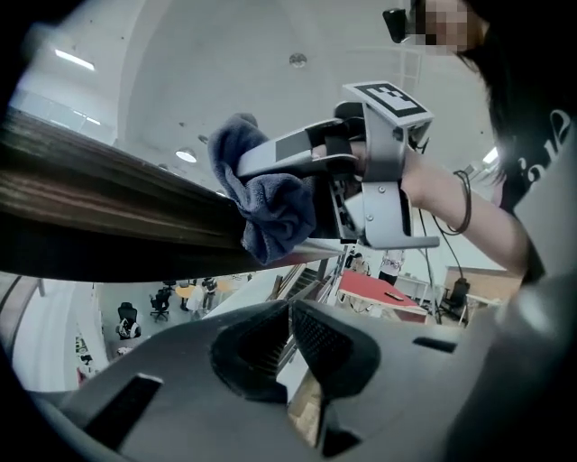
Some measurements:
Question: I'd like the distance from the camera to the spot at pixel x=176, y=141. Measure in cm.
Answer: Around 331.6 centimetres.

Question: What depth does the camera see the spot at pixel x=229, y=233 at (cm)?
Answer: Around 13.2 centimetres.

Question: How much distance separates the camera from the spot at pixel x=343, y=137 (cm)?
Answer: Around 11.0 centimetres.

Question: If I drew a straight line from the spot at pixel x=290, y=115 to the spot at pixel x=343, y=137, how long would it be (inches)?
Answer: Around 141.6 inches.

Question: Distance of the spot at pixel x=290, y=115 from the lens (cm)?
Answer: Around 257.7 centimetres.

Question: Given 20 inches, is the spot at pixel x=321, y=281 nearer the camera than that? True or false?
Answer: False.

